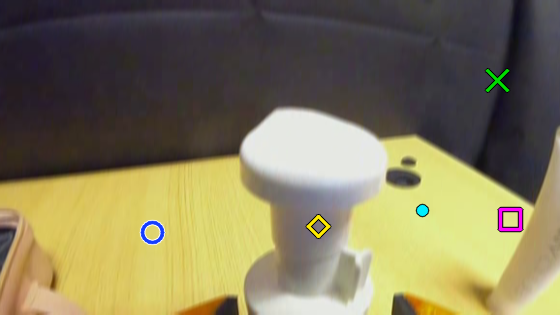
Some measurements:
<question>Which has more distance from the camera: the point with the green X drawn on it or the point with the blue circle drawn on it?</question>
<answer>The point with the green X drawn on it.</answer>
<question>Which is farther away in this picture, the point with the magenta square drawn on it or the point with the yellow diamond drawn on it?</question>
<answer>The point with the magenta square drawn on it.</answer>
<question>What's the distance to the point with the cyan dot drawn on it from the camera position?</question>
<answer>34.5 centimeters.</answer>
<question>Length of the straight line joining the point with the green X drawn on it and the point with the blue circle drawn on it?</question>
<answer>72.5 centimeters.</answer>
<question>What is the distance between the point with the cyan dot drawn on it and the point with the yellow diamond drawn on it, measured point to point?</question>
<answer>31.8 centimeters.</answer>
